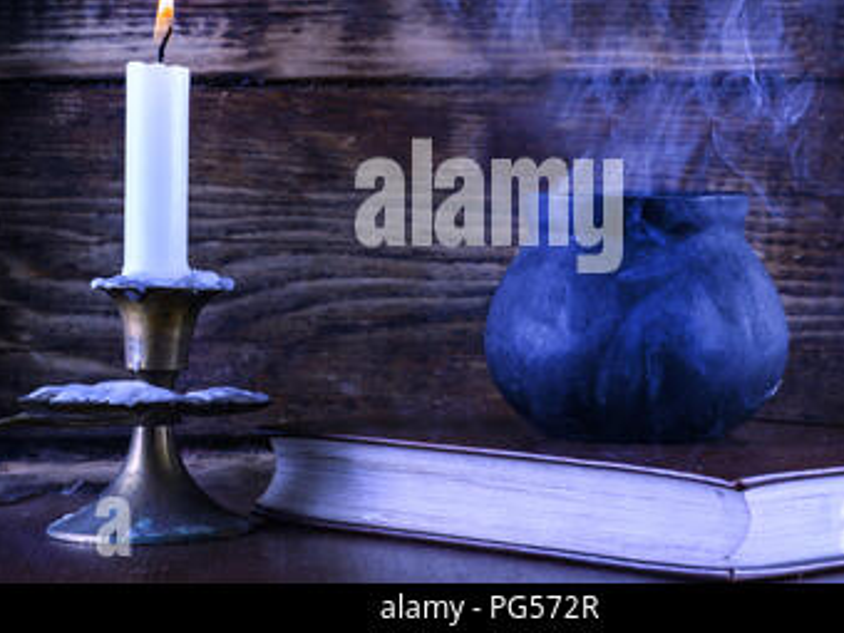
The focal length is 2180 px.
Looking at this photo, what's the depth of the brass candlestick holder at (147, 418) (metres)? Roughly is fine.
0.74 metres
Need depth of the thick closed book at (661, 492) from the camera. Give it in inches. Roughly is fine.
27 inches
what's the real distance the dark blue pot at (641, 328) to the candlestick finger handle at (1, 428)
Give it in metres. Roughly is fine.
0.22 metres
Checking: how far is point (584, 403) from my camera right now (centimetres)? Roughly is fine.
75 centimetres
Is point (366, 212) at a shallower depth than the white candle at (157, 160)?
No
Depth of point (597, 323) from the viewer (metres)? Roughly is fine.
0.74 metres
